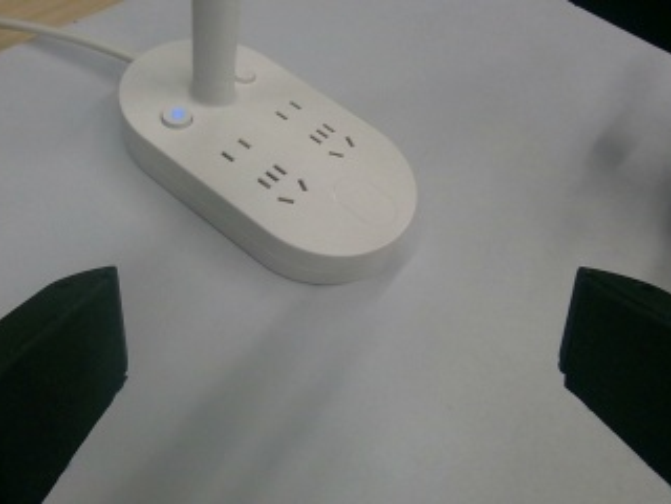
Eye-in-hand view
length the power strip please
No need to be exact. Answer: 17 cm.
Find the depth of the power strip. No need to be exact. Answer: 23 cm.
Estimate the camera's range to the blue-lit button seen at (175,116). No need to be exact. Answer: 24 cm.
